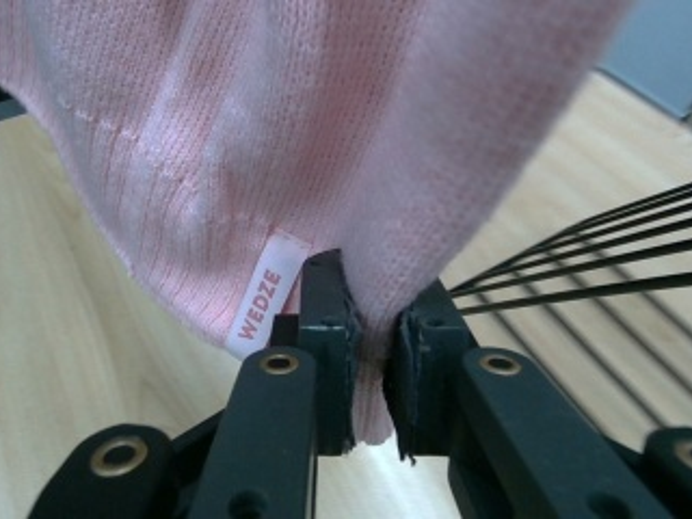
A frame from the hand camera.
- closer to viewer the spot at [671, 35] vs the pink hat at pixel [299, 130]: the pink hat at pixel [299, 130]
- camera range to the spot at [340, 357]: 3.1 in
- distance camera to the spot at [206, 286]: 5.7 in
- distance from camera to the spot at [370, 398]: 3.9 in
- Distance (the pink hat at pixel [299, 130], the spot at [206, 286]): 2.7 in
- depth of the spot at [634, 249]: 13.0 in
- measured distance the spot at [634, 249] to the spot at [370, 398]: 12.0 in
